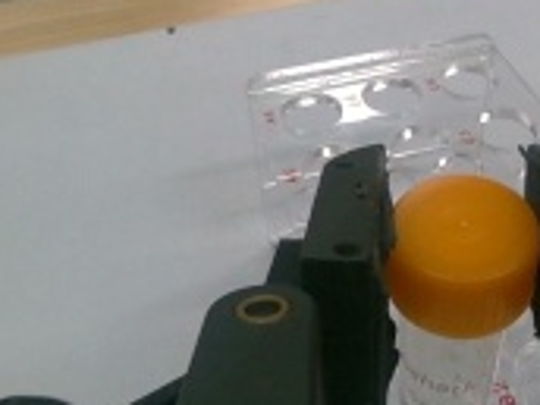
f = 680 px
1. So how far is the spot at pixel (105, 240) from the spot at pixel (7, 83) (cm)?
Somewhere around 12 centimetres.
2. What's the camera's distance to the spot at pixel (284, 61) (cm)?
Its depth is about 34 centimetres.
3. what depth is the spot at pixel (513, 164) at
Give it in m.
The depth is 0.17 metres.
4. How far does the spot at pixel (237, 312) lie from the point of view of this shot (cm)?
Somewhere near 7 centimetres.
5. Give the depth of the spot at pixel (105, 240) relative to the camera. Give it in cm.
26 centimetres, roughly.
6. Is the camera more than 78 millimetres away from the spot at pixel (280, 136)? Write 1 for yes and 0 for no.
1
